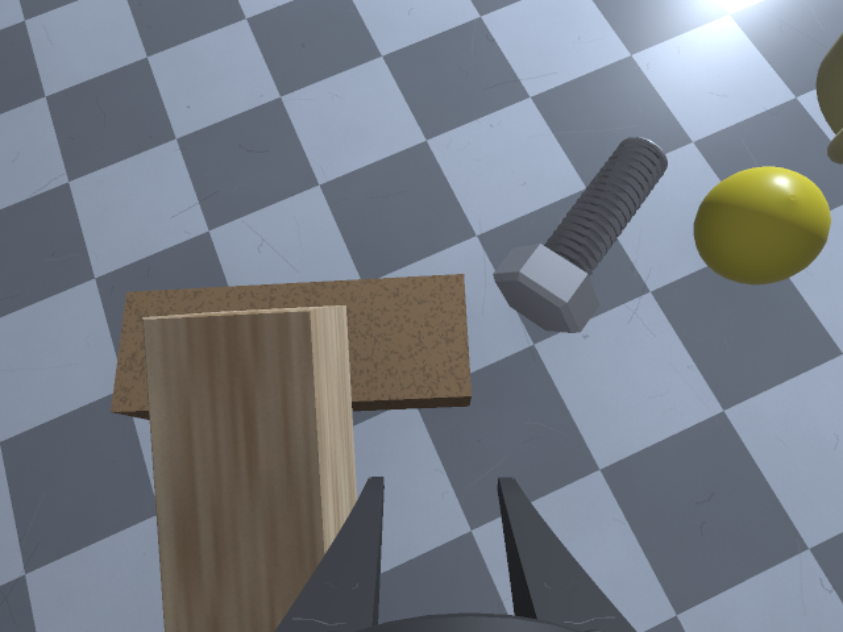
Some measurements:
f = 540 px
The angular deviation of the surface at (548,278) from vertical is 90°.
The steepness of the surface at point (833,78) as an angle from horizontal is 86°.
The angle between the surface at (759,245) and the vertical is 40°.
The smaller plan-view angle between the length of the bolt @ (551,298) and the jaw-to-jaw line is 53°.
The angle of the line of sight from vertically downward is 17°.
